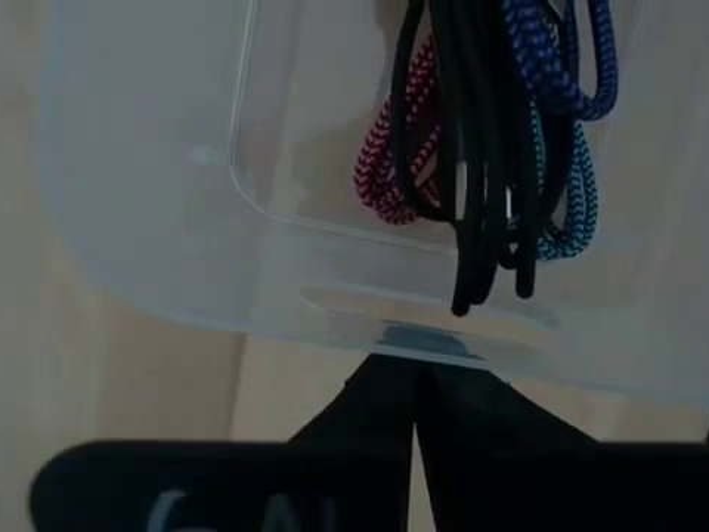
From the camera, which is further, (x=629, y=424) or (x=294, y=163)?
(x=629, y=424)

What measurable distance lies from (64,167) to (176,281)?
48mm

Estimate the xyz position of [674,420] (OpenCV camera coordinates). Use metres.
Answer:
(0.126, 0.061, 0.181)

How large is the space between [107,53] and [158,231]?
5.5 cm

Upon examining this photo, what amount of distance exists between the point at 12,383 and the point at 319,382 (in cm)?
10.2

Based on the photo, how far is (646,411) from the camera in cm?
18.0

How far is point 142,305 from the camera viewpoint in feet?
0.527

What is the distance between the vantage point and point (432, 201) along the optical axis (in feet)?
0.446

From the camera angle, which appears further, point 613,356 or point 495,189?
point 613,356

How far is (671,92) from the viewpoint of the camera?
159 mm

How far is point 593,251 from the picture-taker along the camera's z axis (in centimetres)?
16.8

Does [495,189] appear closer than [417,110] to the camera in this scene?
Yes

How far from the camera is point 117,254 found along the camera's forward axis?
15.7 cm

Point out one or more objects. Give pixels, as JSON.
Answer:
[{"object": "clear bin", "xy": [149, 222]}]

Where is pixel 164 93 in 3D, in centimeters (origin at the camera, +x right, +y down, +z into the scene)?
(-5.8, -5.3, 14.9)

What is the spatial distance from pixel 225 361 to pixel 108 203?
0.208ft

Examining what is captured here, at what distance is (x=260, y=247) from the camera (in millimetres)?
160

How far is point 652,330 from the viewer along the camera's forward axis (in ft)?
0.573
